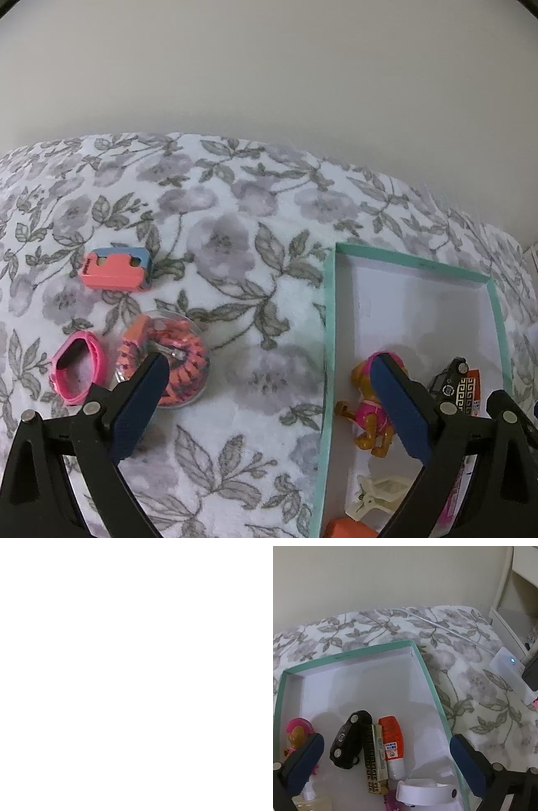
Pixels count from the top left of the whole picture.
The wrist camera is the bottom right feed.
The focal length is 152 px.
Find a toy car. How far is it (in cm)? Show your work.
Location: (349, 739)
Edge pixels: (337, 733), (362, 742)
Size in pixels = sqrt((362 - 337)^2 + (742 - 733)^2) = 27 px
Physical size: about 3.1 cm
Depth = focal length * physical size / size in pixels = 152 * 3.1 / 27 = 17.5 cm
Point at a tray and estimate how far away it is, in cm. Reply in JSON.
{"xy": [280, 688], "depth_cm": 20.8}
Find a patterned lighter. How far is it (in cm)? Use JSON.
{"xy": [375, 758], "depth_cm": 15.1}
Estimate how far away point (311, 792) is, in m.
0.15
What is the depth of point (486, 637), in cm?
27.4
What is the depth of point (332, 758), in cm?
14.9
